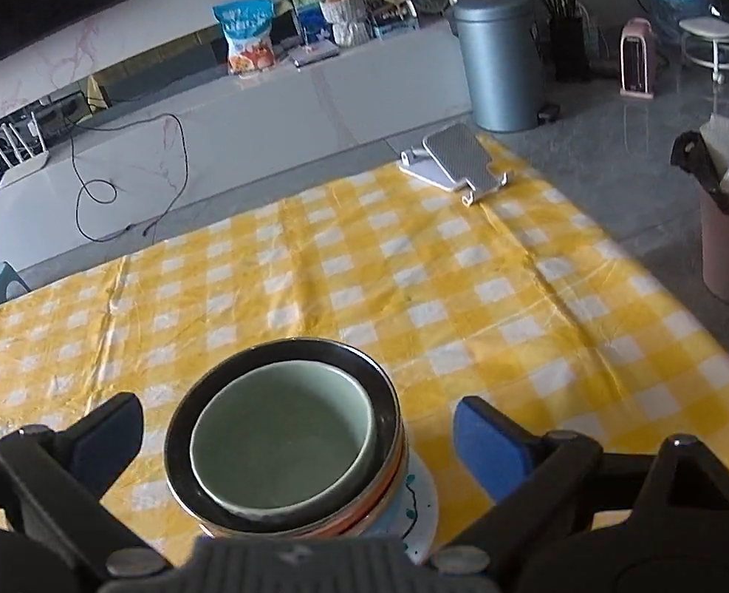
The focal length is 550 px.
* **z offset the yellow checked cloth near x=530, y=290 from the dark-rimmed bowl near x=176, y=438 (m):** 0.187
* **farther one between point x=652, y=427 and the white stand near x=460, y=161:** white stand near x=460, y=161
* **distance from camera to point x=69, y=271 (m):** 1.517
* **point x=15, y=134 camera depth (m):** 1.537
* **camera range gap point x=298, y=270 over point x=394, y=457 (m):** 0.313
